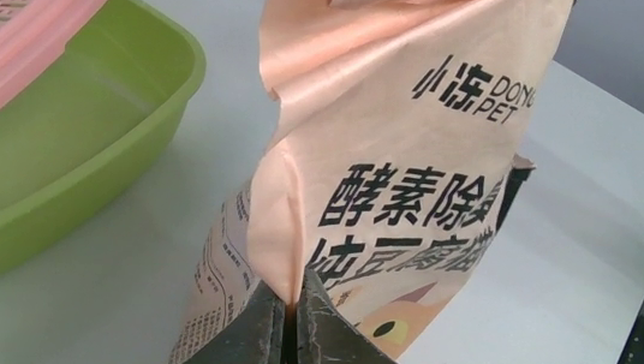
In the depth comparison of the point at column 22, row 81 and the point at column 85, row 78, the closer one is the point at column 22, row 81.
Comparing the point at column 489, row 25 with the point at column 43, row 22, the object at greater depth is the point at column 43, row 22.
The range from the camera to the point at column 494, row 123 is 15.9 centimetres.
